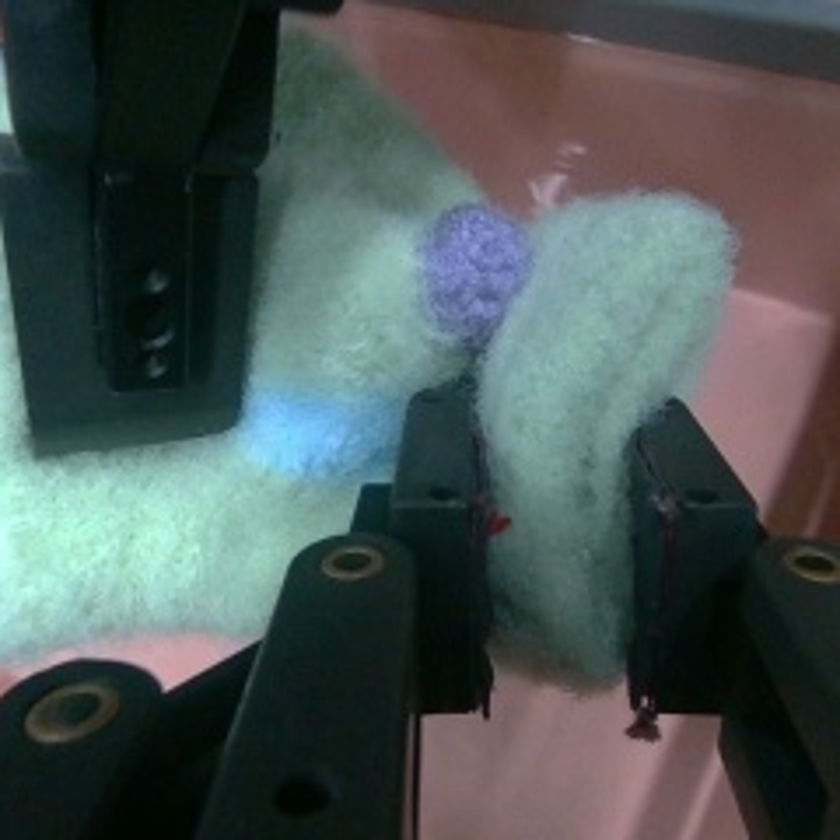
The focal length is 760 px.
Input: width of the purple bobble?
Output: ~1.2 cm.
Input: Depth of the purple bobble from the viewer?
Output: ~9.3 cm.
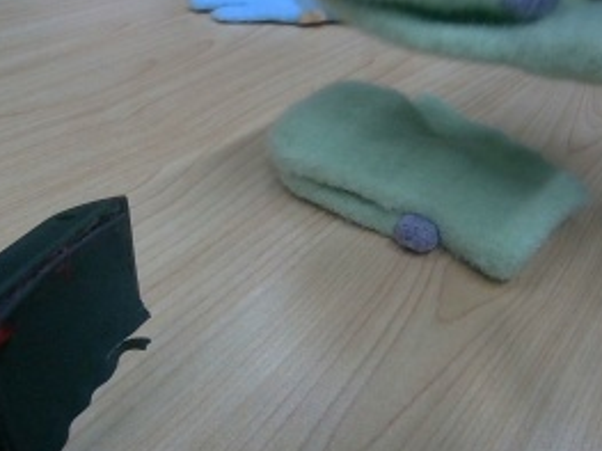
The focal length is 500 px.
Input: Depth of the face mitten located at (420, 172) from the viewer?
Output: ~18.3 cm.
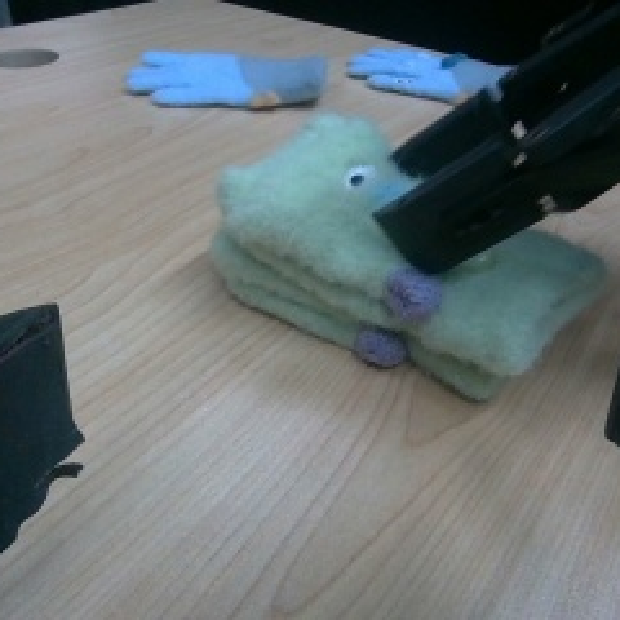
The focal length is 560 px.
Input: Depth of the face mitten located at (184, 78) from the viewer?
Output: ~36.2 cm.
